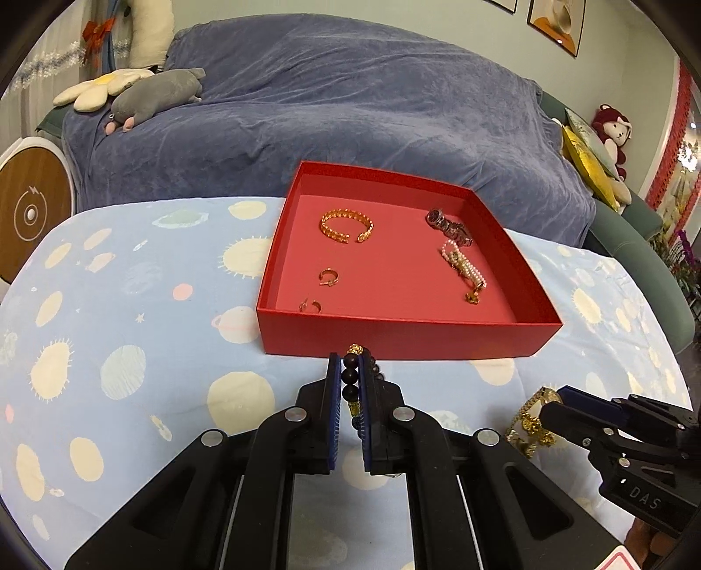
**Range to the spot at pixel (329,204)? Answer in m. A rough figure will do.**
That's 0.33 metres.

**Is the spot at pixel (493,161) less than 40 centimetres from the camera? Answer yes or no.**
No.

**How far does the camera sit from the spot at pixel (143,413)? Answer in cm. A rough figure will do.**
I'd say 13 centimetres.

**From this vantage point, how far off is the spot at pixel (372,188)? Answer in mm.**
About 339 millimetres from the camera.

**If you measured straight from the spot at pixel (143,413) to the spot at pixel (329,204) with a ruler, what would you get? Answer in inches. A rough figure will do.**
Somewhere around 12 inches.

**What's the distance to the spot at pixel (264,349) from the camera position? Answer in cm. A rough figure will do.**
Somewhere near 18 centimetres.

